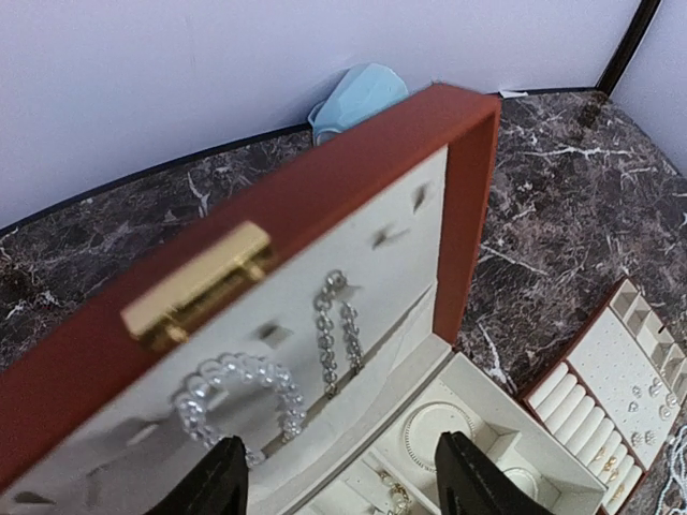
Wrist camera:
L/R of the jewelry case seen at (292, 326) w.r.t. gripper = left
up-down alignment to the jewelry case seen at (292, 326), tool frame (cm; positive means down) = -1.8
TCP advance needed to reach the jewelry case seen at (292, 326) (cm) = 3.7
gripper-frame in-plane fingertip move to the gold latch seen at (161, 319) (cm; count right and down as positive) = [-3.4, -5.2]
